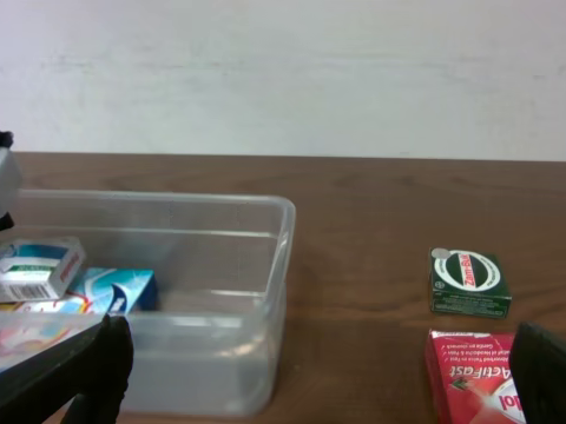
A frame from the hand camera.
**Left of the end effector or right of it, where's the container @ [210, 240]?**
left

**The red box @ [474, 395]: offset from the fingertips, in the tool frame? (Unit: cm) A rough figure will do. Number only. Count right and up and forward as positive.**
9, -12, 9

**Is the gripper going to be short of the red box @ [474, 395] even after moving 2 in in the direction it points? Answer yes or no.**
yes

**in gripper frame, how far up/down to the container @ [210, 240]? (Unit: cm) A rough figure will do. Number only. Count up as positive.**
-8

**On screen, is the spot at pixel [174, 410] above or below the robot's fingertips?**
below

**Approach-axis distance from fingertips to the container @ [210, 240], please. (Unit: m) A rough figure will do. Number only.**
0.20

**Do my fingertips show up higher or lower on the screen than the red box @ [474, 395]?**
higher

